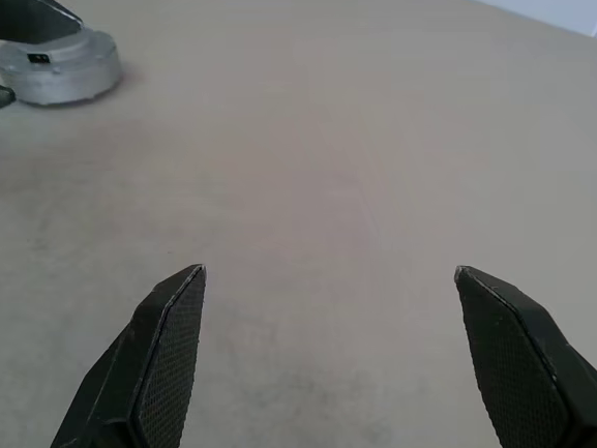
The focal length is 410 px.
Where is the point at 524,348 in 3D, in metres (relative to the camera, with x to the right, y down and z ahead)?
(0.040, 0.022, 0.074)

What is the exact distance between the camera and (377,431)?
14.5cm

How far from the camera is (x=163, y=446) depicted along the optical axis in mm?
71

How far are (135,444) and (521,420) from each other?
0.067 meters

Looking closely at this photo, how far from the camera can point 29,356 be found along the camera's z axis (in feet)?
0.528

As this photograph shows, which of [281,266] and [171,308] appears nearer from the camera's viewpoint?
[171,308]

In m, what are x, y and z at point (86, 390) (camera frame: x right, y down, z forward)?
(-0.034, 0.027, 0.065)

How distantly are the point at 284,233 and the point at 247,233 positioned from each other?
0.019 meters

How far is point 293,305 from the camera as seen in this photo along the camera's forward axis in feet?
0.598

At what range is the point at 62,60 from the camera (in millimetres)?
291

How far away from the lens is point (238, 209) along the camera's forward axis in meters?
0.230

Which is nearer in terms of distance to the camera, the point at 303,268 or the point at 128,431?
the point at 128,431

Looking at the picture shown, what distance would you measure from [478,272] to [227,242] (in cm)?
13.9

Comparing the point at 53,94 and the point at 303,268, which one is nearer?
the point at 303,268

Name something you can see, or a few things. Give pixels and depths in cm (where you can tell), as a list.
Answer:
- lid (49, 46)
- motor housing (59, 64): 29.1 cm

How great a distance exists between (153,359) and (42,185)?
8.69 inches

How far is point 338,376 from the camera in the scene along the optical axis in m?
0.160

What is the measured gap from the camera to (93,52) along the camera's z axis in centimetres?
30.4
